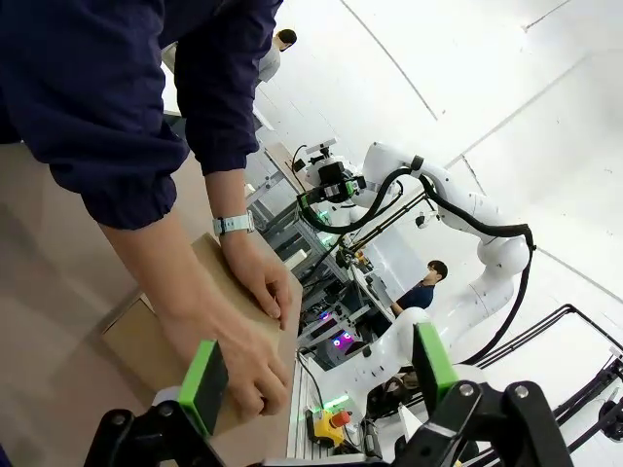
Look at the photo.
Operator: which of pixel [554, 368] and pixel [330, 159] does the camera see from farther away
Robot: Pixel [554, 368]
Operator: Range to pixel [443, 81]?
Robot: 11.5 feet
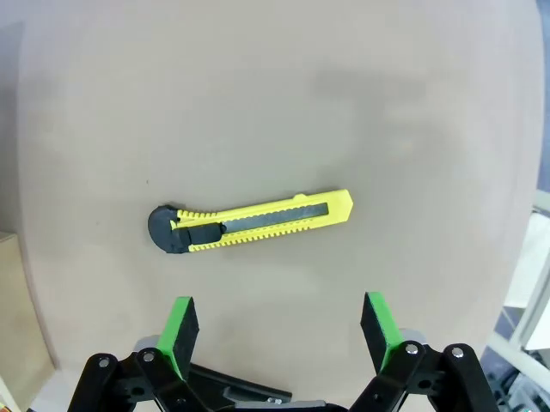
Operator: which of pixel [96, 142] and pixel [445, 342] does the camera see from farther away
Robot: Pixel [445, 342]
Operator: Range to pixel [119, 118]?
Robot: 0.7 feet
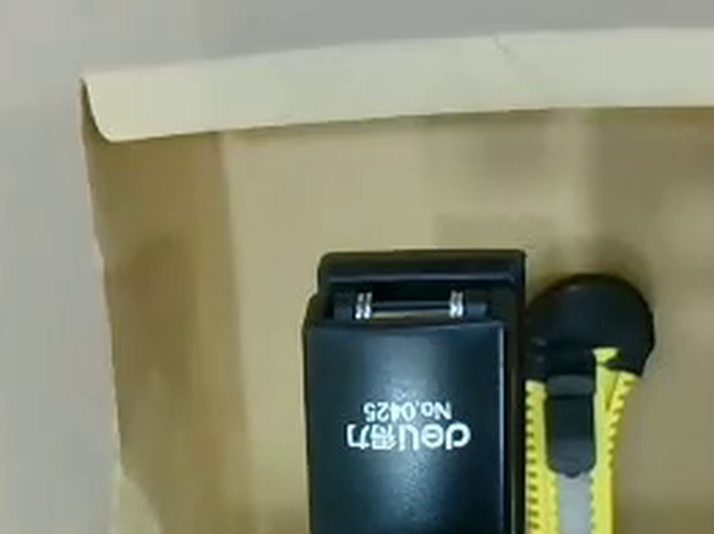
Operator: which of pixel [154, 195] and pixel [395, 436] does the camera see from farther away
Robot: Pixel [154, 195]
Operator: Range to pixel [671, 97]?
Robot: 0.6 feet
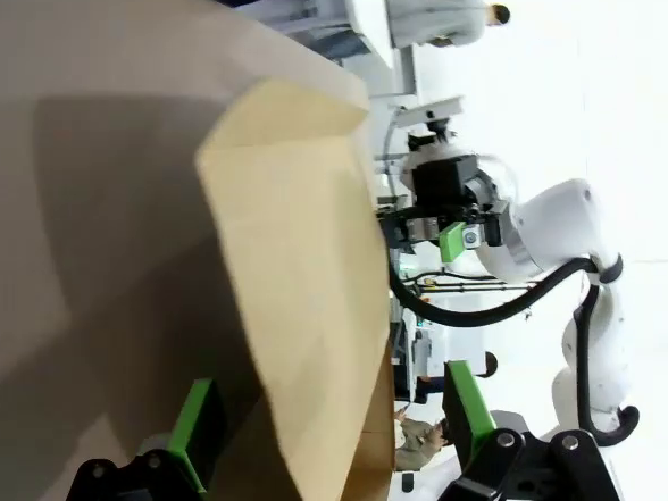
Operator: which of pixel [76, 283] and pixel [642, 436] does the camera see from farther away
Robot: Pixel [642, 436]
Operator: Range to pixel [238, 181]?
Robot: 0.4 feet
